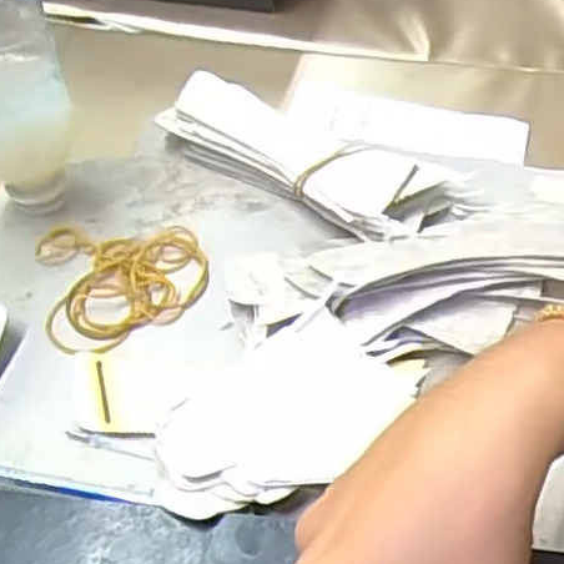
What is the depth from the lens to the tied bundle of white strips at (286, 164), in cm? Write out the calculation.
Edges: (156, 122), (411, 230)
Real span across the line of sight ≈ 16.0 cm
Span in pixels = √((411 − 156)² + (230 − 122)²) = 277 px
Focal length ≈ 820 px
Depth = focal length × real span / span in pixels = 820 × 16.0 / 277 = 47.4 cm
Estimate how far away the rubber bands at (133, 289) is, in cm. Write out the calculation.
Edges: (36, 258), (208, 258)
Real span across the line of sight ≈ 9.0 cm
Span in pixels = 208 − 36 = 172 px
Depth = focal length × real span / span in pixels = 820 × 9.0 / 172 = 42.9 cm
